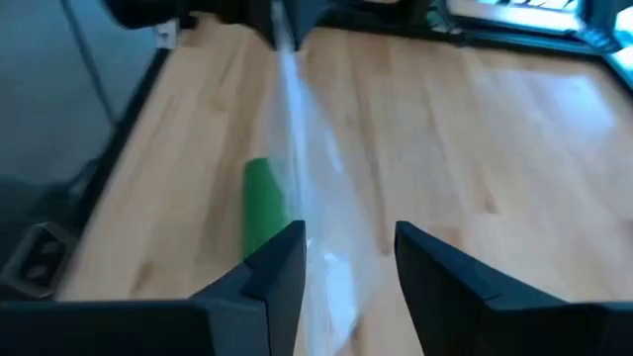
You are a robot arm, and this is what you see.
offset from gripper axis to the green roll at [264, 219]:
2.3 inches left, 2.7 inches down
